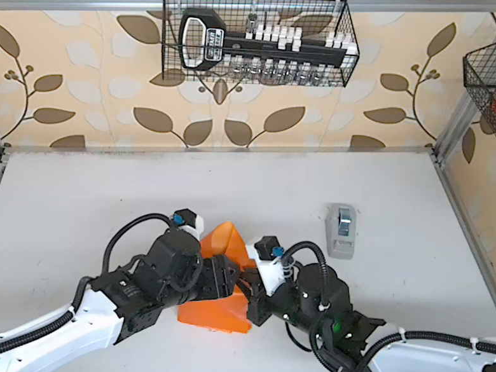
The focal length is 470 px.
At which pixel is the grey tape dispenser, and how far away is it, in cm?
(341, 218), 101.9 cm
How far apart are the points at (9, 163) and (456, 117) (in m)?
1.137
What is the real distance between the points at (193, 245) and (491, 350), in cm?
37.2
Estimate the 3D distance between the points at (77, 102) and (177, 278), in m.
0.658
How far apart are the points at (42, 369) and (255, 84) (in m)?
0.843
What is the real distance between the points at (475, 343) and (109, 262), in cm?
48.6
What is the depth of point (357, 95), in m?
1.128
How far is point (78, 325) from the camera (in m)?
0.534
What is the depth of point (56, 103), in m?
1.144
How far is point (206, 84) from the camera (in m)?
1.112
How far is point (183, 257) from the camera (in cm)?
62.9
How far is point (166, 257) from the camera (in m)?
0.619
